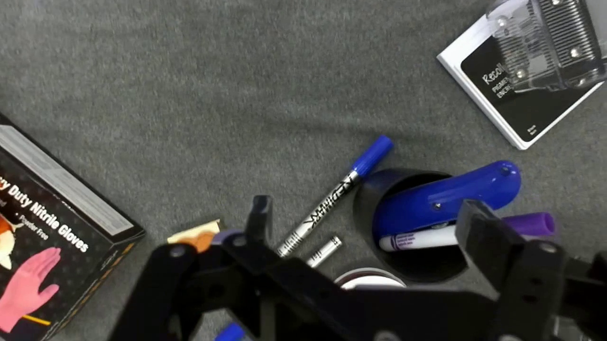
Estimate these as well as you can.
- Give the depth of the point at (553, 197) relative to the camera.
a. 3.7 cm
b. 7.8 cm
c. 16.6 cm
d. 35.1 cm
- d
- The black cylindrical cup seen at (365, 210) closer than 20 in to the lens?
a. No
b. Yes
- b
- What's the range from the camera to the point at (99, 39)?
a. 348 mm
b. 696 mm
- a
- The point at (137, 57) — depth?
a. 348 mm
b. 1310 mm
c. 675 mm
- a
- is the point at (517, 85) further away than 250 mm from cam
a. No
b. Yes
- b
